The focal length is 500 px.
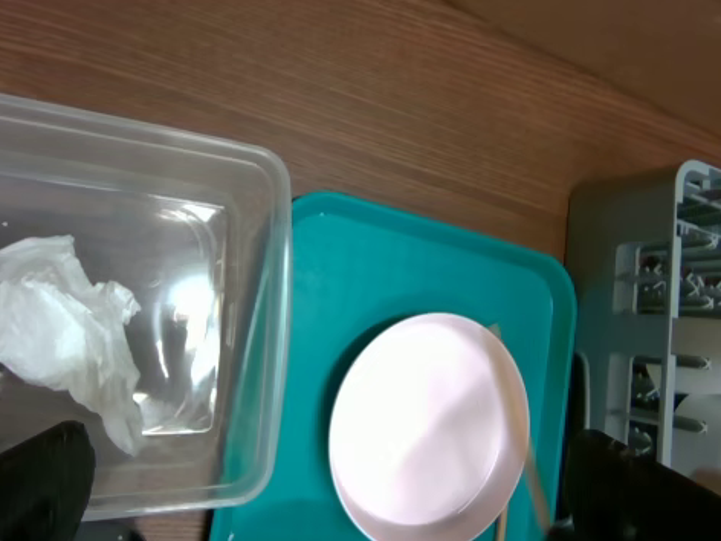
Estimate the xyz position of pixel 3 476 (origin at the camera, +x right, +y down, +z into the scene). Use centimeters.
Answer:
(-5.1, 2.9, 6.7)

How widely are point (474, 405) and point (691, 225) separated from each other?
275mm

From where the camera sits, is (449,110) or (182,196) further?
(449,110)

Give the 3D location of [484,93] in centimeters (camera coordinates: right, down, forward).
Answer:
(11.5, -16.4, 46.9)

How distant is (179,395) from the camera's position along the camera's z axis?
329 millimetres

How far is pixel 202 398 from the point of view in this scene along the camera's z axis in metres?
0.336

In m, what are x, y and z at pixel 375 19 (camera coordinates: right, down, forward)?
(0.012, -0.213, 0.422)

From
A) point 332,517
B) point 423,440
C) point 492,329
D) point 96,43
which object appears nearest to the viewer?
point 96,43

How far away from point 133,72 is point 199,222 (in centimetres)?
11.3

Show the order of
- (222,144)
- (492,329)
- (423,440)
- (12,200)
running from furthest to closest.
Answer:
1. (492,329)
2. (423,440)
3. (12,200)
4. (222,144)

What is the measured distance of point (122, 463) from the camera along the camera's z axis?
30.8 cm

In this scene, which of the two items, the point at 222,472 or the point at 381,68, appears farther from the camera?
the point at 381,68

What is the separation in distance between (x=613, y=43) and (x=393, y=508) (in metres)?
0.465

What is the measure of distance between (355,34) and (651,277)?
0.317 metres

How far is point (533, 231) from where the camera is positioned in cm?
48.5

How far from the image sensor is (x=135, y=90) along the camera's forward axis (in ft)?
1.095

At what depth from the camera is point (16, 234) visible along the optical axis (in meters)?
0.293

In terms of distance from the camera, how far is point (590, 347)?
45.7 cm

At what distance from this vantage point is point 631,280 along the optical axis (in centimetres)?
43.6

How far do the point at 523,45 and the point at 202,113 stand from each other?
32.6cm

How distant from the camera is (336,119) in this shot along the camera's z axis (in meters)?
0.400

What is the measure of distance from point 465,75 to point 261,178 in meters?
0.274

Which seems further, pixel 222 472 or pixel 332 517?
pixel 332 517
